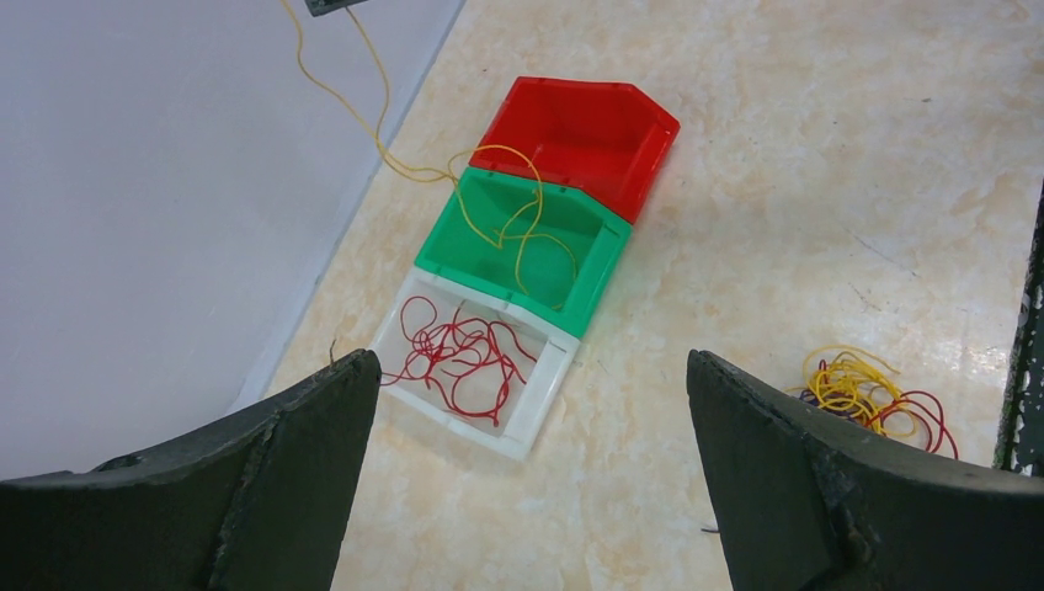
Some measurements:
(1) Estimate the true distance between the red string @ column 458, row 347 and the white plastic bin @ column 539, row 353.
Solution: 8.7 centimetres
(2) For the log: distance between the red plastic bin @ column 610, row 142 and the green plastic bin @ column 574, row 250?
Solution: 13.3 centimetres
